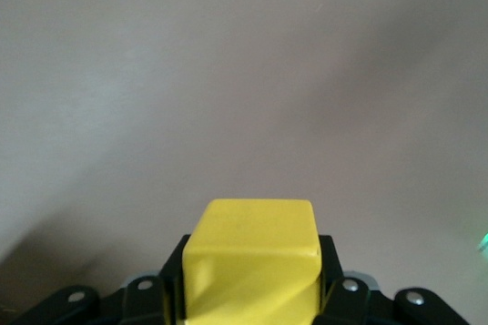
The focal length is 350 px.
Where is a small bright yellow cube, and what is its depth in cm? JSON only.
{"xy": [253, 250], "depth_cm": 12.7}
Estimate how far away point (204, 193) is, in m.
0.505
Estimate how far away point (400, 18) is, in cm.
47.2
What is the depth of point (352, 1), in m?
0.459
